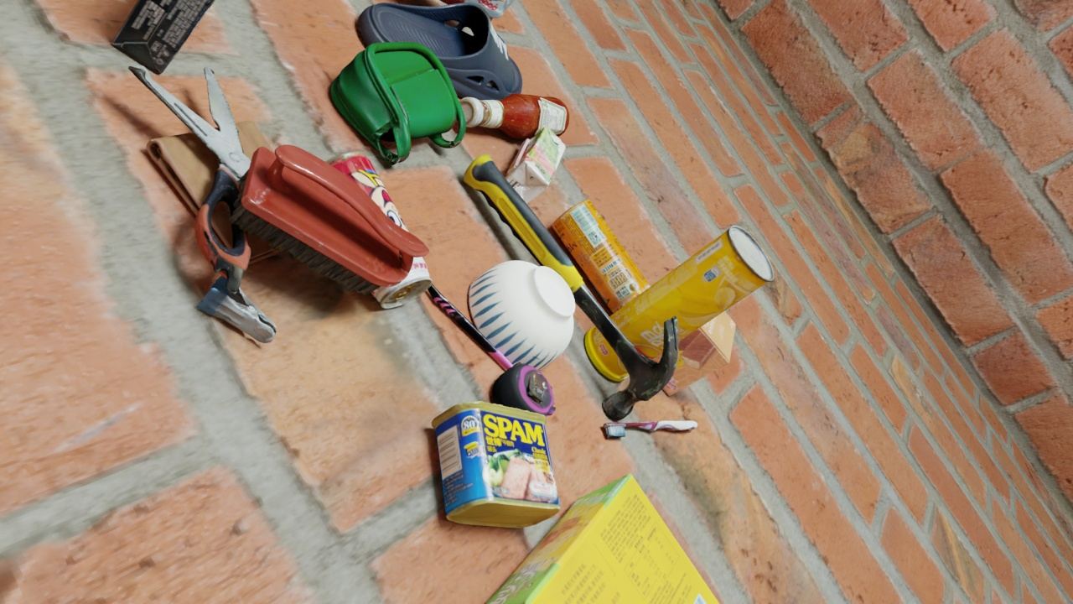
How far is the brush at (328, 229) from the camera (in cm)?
58.0
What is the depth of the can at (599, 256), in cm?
95.4
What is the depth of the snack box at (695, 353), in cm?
95.8
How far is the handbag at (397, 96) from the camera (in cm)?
81.0
